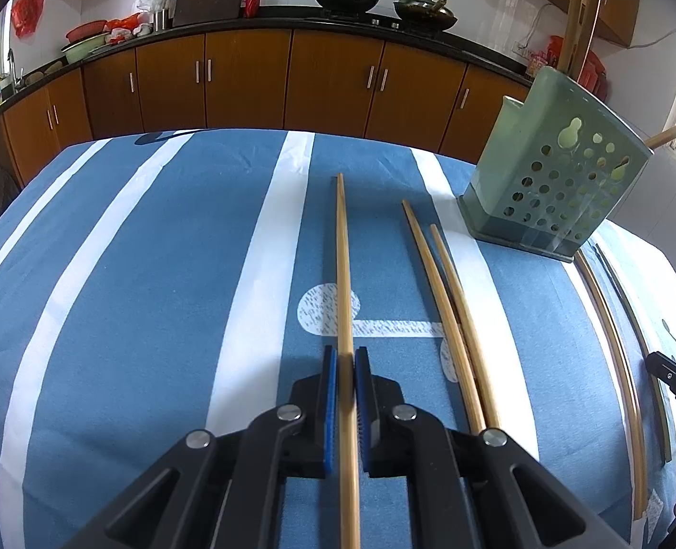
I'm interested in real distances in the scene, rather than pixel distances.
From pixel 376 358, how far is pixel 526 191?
0.161 metres

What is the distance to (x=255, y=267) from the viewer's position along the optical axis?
0.160m

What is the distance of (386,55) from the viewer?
965 millimetres

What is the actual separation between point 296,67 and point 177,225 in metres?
1.194

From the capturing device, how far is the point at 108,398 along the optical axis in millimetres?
96

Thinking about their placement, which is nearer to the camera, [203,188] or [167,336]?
[167,336]

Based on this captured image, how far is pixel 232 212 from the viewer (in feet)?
0.620

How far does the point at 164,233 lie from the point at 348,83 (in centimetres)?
122.1

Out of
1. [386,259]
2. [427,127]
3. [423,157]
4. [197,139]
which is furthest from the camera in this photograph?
[427,127]

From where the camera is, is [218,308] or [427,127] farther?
[427,127]

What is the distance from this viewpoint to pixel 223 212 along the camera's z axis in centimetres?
18.7

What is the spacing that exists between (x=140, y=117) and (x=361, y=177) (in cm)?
151.3

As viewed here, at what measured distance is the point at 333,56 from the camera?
979 mm

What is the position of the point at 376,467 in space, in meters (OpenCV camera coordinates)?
(0.010, 0.050, 0.063)

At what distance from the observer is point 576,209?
177mm

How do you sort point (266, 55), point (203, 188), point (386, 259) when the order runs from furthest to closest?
1. point (266, 55)
2. point (203, 188)
3. point (386, 259)

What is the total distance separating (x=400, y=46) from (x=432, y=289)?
124.4 centimetres

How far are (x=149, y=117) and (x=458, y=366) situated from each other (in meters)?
1.628

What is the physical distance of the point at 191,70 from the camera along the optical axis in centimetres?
95.3

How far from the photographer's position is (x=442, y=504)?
0.140 ft

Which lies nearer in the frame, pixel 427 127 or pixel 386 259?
pixel 386 259

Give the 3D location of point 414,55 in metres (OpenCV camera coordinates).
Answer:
(0.317, -0.934, 0.956)

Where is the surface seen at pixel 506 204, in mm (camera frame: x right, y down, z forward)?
(124, -53, 186)
